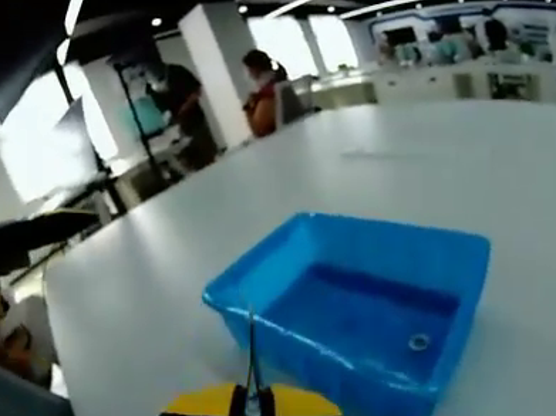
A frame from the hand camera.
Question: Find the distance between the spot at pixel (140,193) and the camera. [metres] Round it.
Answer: around 2.6 metres

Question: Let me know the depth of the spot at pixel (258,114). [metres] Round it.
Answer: around 1.8 metres

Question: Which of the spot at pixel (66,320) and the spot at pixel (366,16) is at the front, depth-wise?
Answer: the spot at pixel (66,320)

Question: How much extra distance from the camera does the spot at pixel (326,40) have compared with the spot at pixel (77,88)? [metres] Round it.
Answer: around 2.1 metres

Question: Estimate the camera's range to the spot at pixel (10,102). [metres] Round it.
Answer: around 0.7 metres

